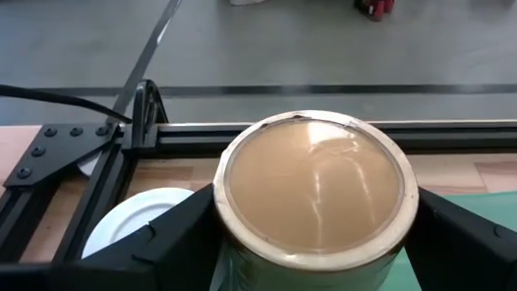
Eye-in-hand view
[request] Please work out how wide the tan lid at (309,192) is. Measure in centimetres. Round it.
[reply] 6
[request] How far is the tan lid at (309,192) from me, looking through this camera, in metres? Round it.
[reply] 0.09
